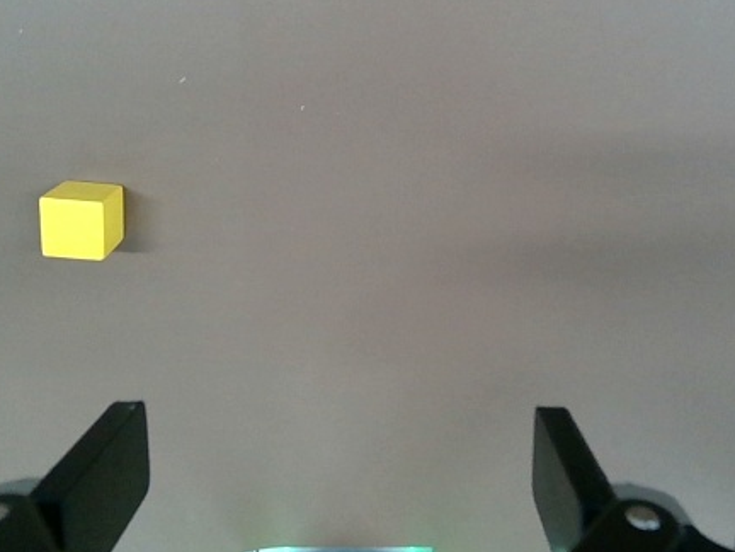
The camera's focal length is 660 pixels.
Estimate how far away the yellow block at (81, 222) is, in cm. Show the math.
Real size ≈ 6.2 cm
Edge pixels: (81, 183), (81, 258)
Size in the image = 258 - 183 = 75 px
Distance = focal length × real size / size in the image = 660 × 6.2 / 75 = 54.6 cm
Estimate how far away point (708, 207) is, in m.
0.580
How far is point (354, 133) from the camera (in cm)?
55.0
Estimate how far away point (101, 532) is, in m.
0.127
